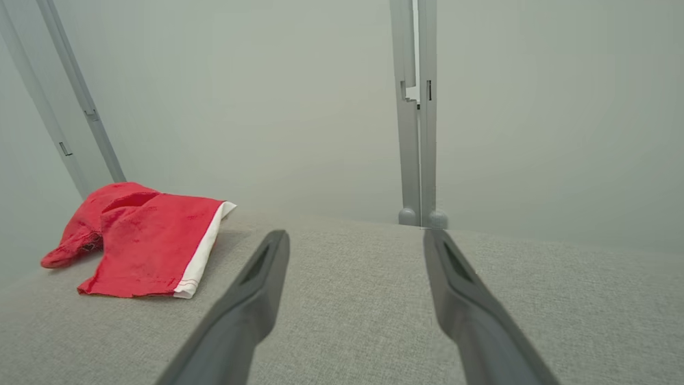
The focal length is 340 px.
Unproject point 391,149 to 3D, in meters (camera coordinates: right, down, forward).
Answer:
(0.104, -0.089, 0.714)

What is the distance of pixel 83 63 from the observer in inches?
39.99

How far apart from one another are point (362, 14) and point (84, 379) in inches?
25.69

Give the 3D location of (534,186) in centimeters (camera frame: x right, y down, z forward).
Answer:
(35.2, -1.1, 61.7)

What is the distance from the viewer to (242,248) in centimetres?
42.0

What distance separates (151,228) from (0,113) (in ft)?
2.17

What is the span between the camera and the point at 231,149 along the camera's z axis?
90.7 centimetres

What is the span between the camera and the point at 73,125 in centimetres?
103.2

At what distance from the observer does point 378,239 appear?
0.41 metres

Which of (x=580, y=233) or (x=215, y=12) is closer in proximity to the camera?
(x=580, y=233)

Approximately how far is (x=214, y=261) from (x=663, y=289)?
44.4 centimetres

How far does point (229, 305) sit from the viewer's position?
0.258ft

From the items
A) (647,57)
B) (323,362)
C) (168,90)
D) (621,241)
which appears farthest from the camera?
(168,90)

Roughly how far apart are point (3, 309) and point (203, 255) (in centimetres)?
26.2

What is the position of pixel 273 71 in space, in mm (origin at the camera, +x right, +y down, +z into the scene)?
(-151, -264, 759)

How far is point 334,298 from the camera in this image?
309 mm

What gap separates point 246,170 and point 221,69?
0.25 m

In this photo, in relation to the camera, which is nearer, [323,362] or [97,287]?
[323,362]

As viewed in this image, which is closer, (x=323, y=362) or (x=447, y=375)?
(x=447, y=375)

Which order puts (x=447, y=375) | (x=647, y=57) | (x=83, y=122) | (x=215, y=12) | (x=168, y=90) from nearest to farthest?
(x=447, y=375) → (x=647, y=57) → (x=215, y=12) → (x=168, y=90) → (x=83, y=122)

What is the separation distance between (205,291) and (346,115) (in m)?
0.49

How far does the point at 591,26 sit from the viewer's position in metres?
0.49

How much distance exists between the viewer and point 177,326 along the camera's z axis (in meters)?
0.30
